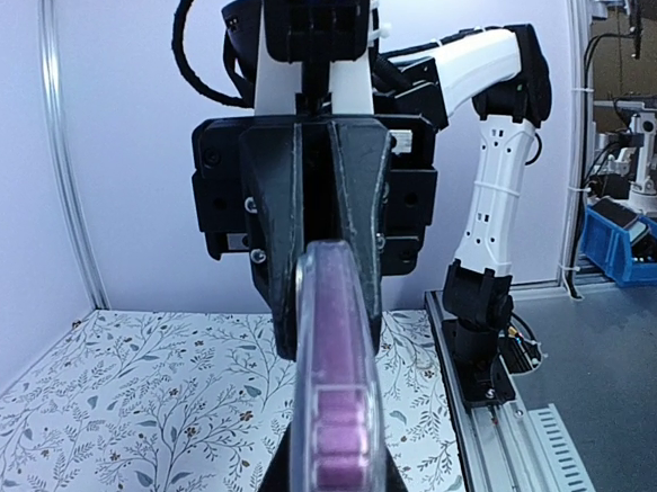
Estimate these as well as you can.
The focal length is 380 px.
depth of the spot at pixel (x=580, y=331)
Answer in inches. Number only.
20.7
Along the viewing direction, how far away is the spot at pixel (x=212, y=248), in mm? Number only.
168
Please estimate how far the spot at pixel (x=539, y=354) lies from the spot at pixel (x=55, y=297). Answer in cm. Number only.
90.2
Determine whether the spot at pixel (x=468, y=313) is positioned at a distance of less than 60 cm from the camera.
Yep
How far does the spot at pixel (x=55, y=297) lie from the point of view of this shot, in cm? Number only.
66.4
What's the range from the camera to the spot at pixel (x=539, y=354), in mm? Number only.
495
